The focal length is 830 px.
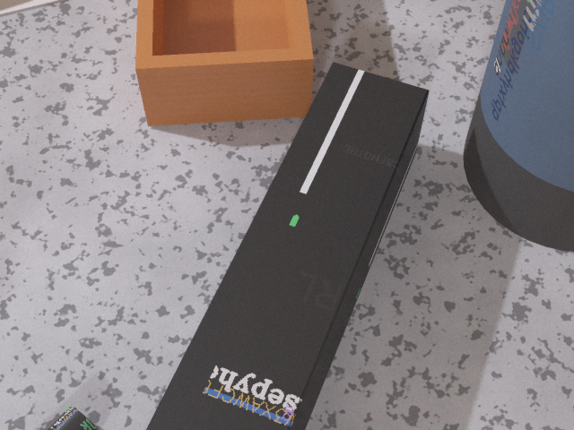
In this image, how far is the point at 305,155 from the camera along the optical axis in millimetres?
314

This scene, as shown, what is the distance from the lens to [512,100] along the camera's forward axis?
301mm

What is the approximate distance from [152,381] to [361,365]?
79 mm

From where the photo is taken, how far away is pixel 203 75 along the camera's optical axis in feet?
1.15

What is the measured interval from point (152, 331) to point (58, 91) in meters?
0.14

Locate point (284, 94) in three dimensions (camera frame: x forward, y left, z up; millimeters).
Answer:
(365, 1, 53)

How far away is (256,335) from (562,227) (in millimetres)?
136

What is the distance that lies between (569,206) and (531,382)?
0.07 meters

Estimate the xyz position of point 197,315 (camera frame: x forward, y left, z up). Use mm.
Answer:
(325, 35, -40)

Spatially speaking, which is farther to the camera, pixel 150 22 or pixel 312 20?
pixel 312 20

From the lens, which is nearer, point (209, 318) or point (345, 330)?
point (209, 318)

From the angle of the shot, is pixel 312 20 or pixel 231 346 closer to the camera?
pixel 231 346

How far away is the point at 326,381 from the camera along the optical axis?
31.0 centimetres

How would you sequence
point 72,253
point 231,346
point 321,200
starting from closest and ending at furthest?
point 231,346
point 321,200
point 72,253

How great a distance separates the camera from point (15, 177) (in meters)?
0.36

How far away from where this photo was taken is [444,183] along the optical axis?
0.36 meters

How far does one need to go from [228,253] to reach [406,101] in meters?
0.10

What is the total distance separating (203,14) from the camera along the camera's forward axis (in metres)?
0.41

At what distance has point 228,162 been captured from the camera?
367mm

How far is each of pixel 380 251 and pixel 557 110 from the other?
0.09 m

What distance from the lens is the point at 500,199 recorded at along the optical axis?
339 millimetres

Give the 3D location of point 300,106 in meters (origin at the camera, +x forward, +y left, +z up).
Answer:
(0.372, -0.006, 0.049)

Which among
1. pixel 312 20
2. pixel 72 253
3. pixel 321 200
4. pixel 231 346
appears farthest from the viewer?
pixel 312 20
